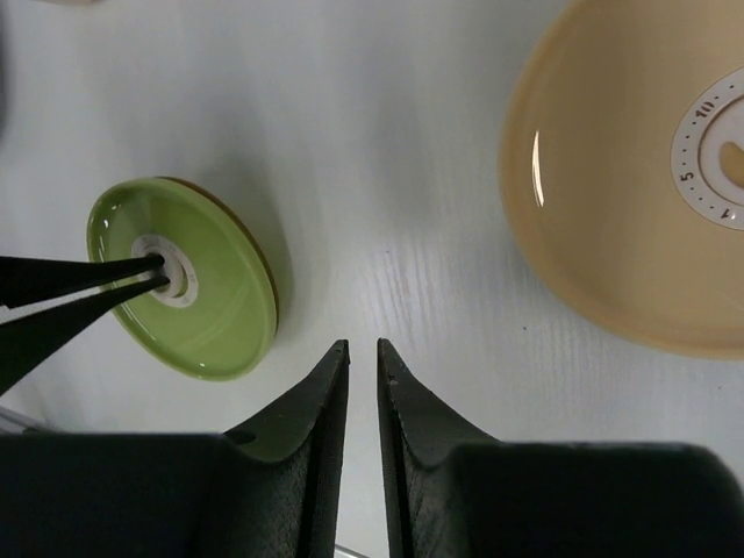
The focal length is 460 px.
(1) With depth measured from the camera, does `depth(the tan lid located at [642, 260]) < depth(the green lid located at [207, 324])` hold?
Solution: yes
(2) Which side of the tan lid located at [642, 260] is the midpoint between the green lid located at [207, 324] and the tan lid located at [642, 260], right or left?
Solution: left
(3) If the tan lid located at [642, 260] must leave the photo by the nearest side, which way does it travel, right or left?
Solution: right
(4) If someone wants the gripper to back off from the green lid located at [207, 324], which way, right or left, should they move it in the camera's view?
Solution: right
